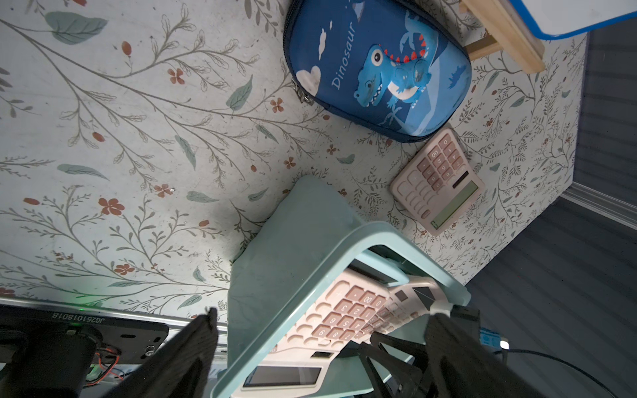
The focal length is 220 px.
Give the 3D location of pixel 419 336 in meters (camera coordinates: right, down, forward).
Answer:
(0.154, 0.196, 0.339)

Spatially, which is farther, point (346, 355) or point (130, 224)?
point (346, 355)

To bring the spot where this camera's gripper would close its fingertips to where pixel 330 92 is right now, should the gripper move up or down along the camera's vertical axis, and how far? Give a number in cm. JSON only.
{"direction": "up", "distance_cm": 14.1}

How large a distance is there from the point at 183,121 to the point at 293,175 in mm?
124

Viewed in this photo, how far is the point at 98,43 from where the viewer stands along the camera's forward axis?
16.0 centimetres

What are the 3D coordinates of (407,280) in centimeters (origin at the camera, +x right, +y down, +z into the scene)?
(9.5, 8.2, 23.8)

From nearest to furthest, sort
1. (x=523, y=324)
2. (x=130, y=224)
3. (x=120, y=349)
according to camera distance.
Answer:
(x=130, y=224) → (x=120, y=349) → (x=523, y=324)

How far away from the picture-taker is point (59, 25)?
14.9 centimetres

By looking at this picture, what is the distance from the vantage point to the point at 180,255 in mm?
269

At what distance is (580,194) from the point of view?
67.5 cm

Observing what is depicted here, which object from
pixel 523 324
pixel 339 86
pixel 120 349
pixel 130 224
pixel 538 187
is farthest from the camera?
pixel 523 324

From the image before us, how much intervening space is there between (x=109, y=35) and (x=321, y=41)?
15.4 cm

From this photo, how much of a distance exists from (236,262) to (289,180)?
0.121 metres

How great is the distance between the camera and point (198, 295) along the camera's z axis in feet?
1.017

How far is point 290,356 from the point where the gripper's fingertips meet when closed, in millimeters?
161

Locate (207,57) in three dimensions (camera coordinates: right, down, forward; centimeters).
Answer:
(-9.3, -11.0, 18.7)

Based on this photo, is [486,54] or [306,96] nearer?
[306,96]

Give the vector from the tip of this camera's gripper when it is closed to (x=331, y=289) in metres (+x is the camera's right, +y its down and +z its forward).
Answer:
(0.011, 0.023, 0.099)

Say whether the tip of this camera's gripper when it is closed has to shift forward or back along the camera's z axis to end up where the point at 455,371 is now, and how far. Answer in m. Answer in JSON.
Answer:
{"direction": "back", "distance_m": 0.018}

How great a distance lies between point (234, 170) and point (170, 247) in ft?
0.380

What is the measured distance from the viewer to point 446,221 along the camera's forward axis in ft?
1.291

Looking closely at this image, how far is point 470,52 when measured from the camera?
251 millimetres

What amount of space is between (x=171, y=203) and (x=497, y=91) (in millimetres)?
468

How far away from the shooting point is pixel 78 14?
0.150 m

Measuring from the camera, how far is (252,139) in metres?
0.235

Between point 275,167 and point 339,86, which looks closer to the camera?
point 339,86

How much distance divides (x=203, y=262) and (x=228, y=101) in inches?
7.46
